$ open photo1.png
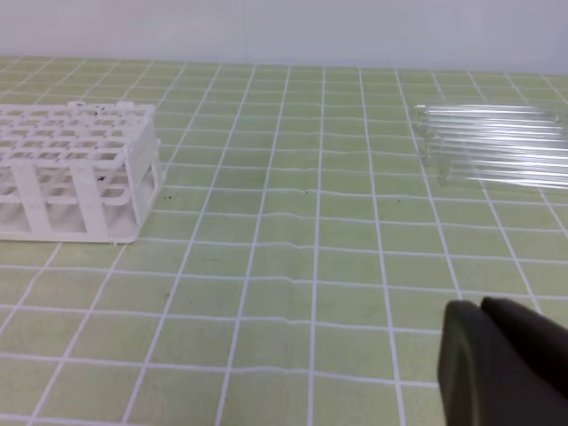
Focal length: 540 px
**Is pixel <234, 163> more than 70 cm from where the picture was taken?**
no

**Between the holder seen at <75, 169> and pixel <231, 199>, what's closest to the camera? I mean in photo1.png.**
holder seen at <75, 169>

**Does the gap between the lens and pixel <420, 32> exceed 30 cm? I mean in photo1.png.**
yes

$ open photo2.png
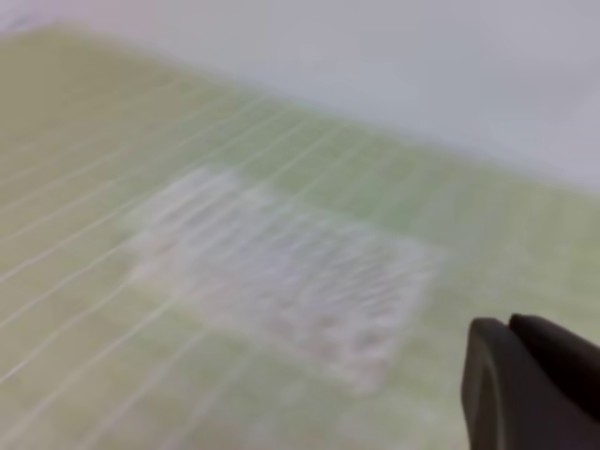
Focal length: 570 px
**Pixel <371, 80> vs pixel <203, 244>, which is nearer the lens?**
pixel <203, 244>

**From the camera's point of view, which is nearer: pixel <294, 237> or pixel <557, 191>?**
pixel <294, 237>

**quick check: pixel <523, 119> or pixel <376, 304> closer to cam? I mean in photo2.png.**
pixel <376, 304>

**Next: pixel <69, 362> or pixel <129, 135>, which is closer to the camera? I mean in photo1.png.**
pixel <69, 362>

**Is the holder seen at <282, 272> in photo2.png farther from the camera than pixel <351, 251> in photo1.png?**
yes

